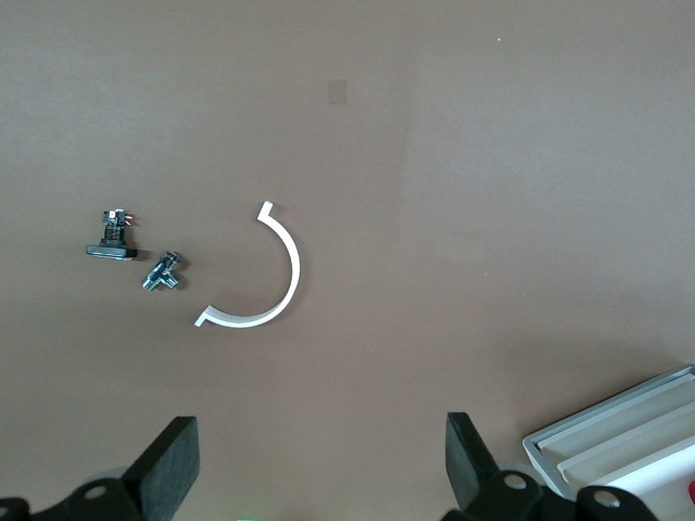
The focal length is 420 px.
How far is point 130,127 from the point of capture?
54.1 centimetres

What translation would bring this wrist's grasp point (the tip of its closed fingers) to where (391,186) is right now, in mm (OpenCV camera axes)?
(65, -168, 400)

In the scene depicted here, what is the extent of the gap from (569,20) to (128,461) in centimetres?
86.9

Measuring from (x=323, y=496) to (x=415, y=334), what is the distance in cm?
29.6

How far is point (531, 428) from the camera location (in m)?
0.636

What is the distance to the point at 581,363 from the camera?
2.029ft

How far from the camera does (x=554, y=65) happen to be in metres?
0.540

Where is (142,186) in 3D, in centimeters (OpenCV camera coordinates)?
(-27.6, -10.5, 55.5)

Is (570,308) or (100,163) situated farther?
(570,308)

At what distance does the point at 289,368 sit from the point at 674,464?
0.480 m

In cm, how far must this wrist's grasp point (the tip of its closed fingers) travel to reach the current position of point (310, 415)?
48.8

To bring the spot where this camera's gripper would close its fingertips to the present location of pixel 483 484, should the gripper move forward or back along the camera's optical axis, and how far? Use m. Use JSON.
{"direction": "back", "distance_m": 0.056}

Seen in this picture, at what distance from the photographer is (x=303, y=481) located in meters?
0.643

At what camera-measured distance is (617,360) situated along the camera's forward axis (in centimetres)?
61.9

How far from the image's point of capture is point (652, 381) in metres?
0.614

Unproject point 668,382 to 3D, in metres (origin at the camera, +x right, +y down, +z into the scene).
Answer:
(0.463, 0.171, 0.608)

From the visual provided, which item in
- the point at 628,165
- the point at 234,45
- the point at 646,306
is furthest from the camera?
the point at 646,306

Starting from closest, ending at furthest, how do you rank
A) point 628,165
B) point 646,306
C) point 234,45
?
1. point 234,45
2. point 628,165
3. point 646,306

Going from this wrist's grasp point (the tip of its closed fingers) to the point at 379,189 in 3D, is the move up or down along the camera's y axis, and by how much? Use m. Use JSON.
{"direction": "up", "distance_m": 0.164}

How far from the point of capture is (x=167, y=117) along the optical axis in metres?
0.540

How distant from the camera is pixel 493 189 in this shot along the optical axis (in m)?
0.568

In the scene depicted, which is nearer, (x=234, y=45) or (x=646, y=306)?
(x=234, y=45)

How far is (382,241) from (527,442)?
0.368 meters

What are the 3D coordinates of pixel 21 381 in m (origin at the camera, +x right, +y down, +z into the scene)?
(-0.474, 0.167, 0.600)

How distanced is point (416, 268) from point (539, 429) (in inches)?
12.51

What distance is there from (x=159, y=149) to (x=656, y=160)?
66.6 cm
